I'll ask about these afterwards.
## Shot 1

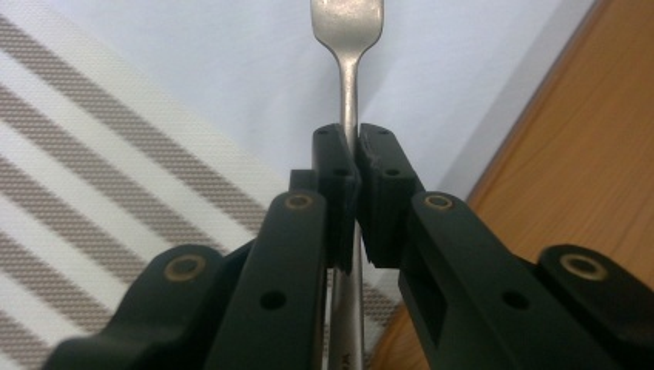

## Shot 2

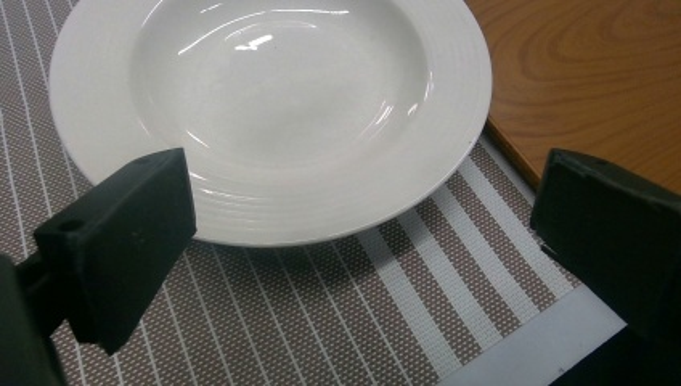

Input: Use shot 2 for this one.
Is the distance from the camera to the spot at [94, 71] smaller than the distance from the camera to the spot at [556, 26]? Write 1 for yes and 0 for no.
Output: 1
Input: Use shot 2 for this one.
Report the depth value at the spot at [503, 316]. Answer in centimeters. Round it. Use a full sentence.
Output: The camera is separated from the spot at [503, 316] by 16 cm.
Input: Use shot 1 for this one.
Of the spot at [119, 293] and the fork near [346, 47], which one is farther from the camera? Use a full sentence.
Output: Comparing how far the fork near [346, 47] and the spot at [119, 293] are from the camera, the farther is the spot at [119, 293].
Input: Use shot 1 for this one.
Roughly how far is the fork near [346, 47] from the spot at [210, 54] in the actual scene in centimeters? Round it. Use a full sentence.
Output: The vector from the fork near [346, 47] to the spot at [210, 54] has a length of 7 cm.
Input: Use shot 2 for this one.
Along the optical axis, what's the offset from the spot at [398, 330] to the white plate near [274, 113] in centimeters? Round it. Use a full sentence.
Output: The white plate near [274, 113] sits deeper in the scene than the spot at [398, 330], by 4 cm.
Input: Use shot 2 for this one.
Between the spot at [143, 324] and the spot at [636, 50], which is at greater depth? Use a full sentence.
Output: Measured from the camera, the farther of the spot at [143, 324] and the spot at [636, 50] is the spot at [636, 50].
